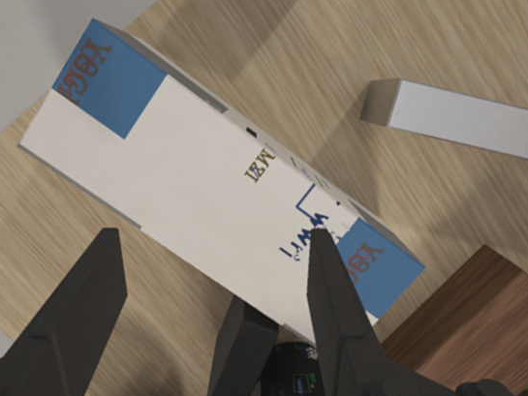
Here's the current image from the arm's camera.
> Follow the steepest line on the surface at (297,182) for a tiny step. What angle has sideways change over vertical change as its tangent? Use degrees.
89
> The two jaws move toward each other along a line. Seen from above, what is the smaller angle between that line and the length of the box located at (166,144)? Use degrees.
36
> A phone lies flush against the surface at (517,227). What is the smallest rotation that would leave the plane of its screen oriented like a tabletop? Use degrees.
0
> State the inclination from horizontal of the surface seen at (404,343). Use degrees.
90
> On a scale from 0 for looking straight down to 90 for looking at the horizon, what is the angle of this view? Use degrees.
14
